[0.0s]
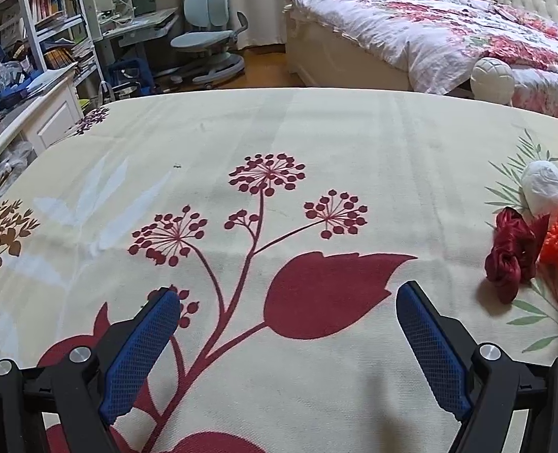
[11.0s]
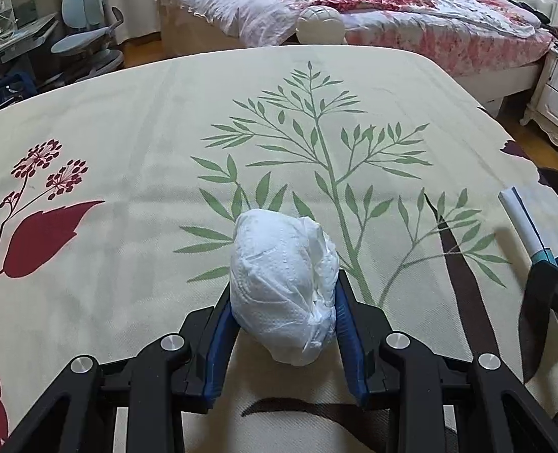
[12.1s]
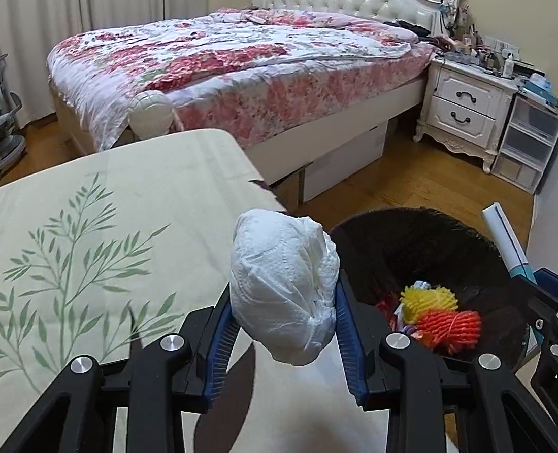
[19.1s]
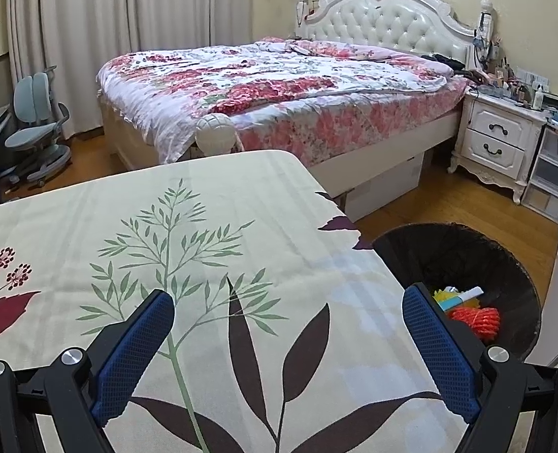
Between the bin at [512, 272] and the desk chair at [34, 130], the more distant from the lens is the desk chair.
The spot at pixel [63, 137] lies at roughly 2254 mm from the camera.
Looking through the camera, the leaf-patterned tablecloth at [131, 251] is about 304 mm away.
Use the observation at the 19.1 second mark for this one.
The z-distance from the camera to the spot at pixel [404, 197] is 1571 mm.
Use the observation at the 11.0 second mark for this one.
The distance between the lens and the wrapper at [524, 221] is 132 mm.
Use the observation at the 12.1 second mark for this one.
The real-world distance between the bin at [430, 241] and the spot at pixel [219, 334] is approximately 393 mm.
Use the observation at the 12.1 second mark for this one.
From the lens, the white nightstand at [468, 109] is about 1428 mm away.
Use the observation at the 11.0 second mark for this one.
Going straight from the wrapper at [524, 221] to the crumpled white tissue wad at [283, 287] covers 140 mm.
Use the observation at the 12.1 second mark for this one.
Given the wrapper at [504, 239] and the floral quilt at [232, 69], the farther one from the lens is the floral quilt.
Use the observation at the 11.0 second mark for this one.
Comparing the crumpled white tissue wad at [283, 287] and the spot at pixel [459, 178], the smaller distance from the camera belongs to the crumpled white tissue wad at [283, 287].
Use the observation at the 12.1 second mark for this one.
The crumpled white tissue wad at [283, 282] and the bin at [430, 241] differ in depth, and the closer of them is the crumpled white tissue wad.
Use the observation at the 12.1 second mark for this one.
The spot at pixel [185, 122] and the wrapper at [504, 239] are 647 mm apart.
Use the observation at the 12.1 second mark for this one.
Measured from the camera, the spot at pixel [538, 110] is 1163 mm away.
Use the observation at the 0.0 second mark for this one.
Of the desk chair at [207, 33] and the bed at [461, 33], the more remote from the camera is the desk chair.
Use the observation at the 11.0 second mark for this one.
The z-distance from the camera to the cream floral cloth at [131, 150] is 210 mm.
